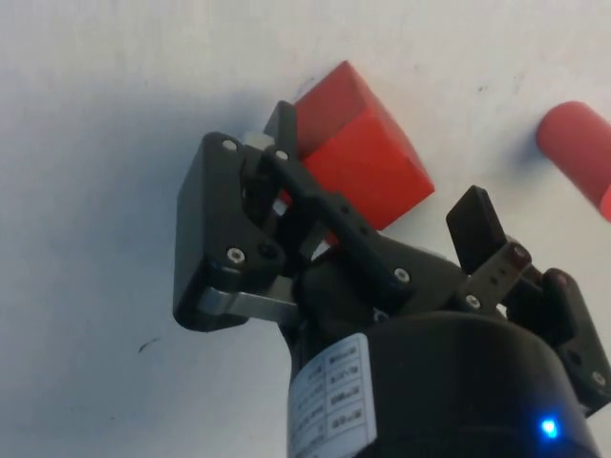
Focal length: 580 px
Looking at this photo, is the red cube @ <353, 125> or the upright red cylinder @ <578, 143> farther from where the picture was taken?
upright red cylinder
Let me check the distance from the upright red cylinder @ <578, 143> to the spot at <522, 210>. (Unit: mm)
61
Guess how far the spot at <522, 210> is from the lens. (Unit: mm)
312
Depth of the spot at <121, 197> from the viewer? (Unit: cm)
27.6
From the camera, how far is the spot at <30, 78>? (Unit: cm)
23.8
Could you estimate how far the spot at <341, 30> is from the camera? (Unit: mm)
242
